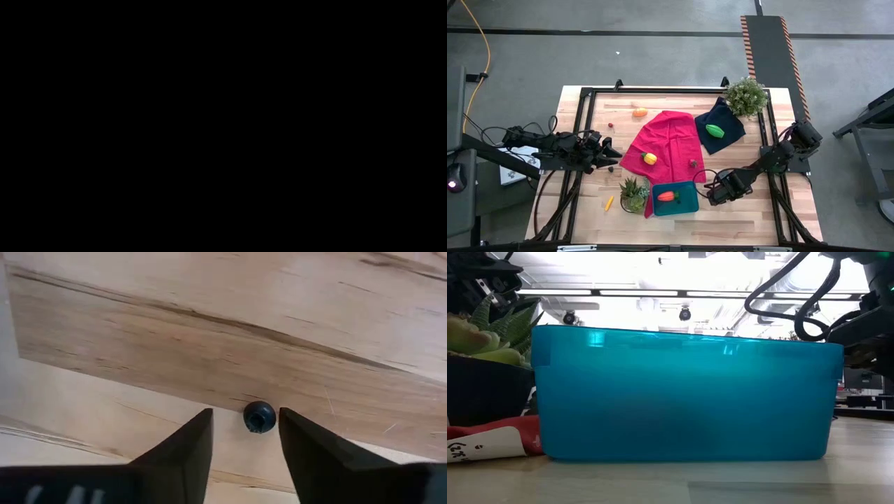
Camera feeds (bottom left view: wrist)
The distance from the fingertips to the small dark blue berry at pixel (258, 416) is 0.004 meters.
